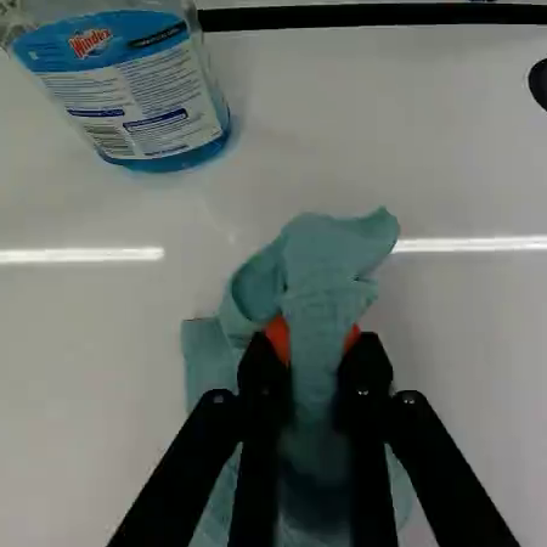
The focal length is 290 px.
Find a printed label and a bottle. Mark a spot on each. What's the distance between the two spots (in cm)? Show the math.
Printed label: at (123, 69), depth ≈ 16.7 cm
Bottle: at (112, 39), depth ≈ 15.3 cm
Offset in the image plane ≈ 0.8 cm
Depth offset = 16.7 − 15.3 = 1.4 cm
Distance = √(offset in the image plane² + depth offset²) = √(0.8² + 1.4²) = 1.6 cm
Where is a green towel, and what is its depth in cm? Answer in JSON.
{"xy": [309, 276], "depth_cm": 14.0}
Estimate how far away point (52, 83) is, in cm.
16.8
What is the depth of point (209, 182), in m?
0.247
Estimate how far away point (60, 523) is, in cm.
17.2
